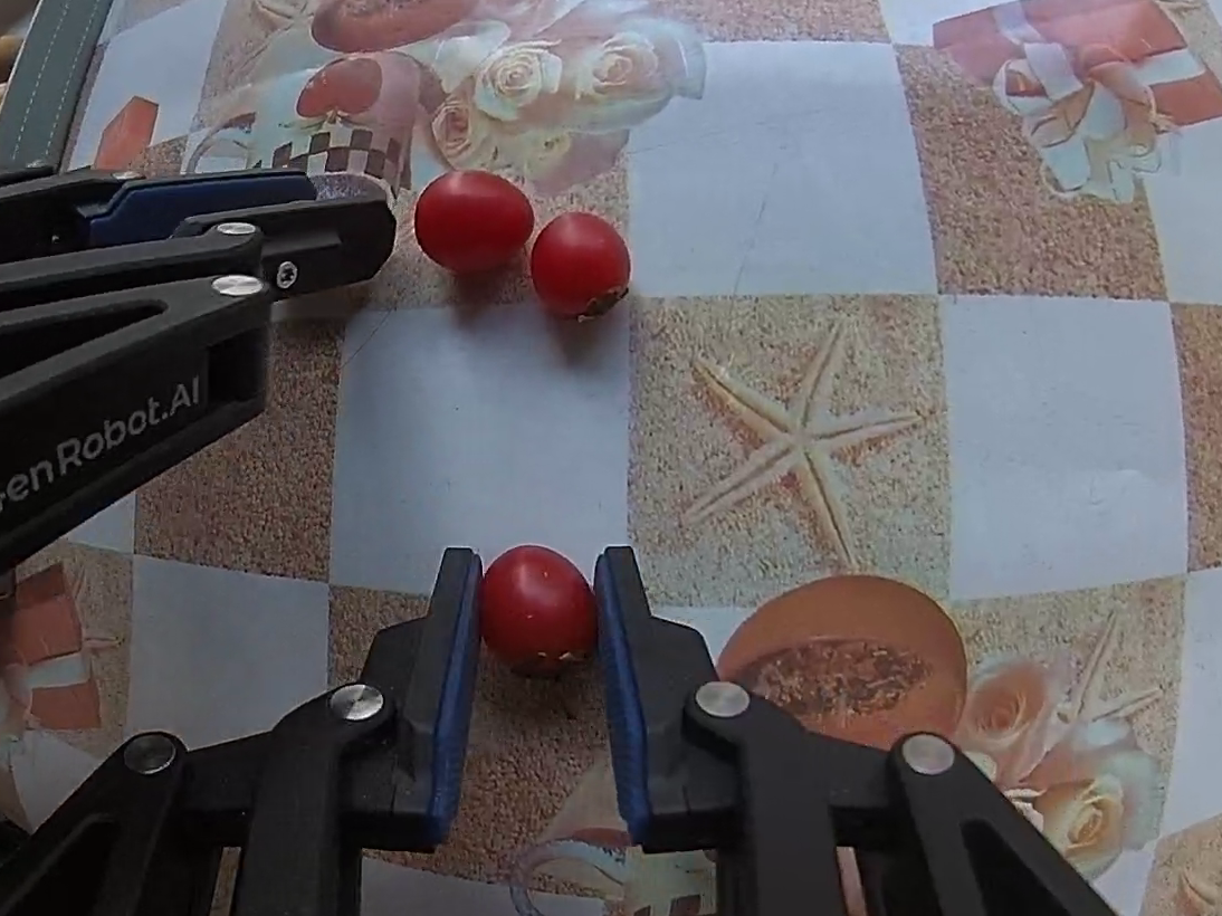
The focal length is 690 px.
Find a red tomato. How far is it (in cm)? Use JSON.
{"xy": [473, 218], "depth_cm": 12.9}
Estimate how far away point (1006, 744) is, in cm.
10.2
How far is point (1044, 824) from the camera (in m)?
0.093
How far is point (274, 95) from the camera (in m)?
0.173
